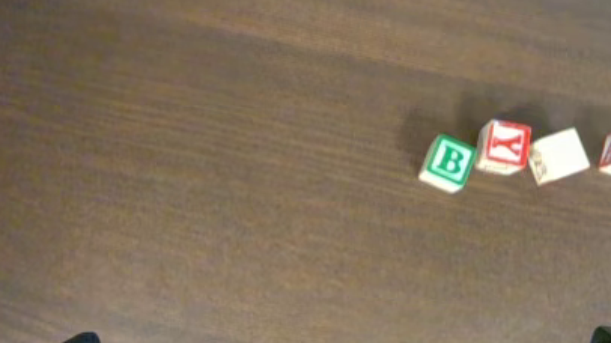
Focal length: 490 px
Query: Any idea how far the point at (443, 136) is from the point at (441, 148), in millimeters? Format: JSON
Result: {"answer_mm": 37}
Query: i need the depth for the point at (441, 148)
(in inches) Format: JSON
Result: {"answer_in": 13.5}
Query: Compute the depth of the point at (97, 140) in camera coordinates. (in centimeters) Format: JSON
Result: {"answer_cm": 40.0}
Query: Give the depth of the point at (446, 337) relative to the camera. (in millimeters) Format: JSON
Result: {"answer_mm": 350}
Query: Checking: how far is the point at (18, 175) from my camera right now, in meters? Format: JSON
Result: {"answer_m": 0.400}
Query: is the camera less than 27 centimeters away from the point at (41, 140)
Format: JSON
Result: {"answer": false}
